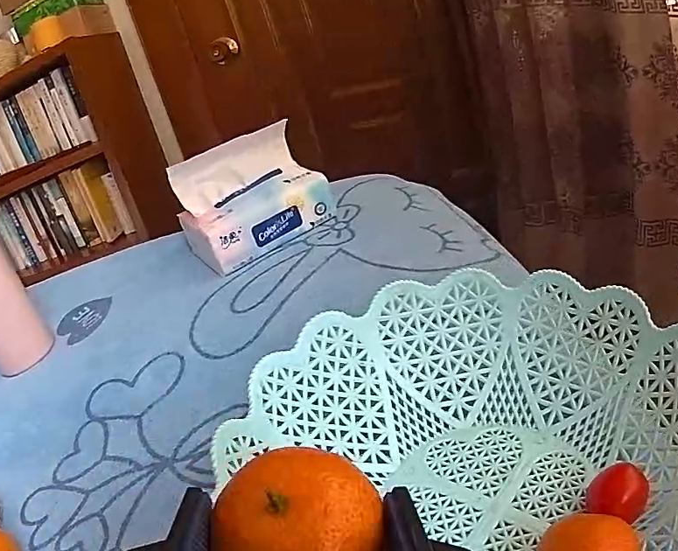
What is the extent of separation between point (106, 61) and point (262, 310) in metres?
1.06

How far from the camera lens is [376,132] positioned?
1303mm

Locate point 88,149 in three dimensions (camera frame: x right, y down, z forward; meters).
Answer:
(-0.572, -0.314, 1.143)

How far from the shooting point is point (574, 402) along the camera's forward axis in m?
0.24

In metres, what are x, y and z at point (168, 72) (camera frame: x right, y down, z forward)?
(-0.418, -0.535, 1.262)

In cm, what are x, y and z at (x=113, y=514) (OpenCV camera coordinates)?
(-11.9, 12.4, 24.5)

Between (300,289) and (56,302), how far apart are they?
0.30 meters

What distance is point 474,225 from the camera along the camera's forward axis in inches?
18.26

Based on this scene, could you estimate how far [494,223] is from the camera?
134.1 centimetres

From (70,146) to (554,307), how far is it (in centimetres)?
125.3

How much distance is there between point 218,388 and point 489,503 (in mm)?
185

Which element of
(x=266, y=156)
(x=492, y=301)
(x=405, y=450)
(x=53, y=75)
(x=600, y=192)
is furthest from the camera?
(x=53, y=75)

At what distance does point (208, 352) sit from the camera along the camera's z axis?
0.36 meters

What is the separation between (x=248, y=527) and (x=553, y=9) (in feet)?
2.85

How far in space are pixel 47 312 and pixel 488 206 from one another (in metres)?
1.10

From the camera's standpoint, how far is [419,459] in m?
0.23

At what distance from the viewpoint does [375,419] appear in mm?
247

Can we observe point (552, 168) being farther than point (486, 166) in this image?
No

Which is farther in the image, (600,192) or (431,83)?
(431,83)

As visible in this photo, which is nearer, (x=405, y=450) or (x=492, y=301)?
(x=405, y=450)

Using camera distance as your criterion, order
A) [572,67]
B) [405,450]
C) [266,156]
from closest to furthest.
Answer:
[405,450]
[266,156]
[572,67]

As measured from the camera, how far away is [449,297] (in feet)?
0.88

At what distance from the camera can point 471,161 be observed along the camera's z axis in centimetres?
130.2
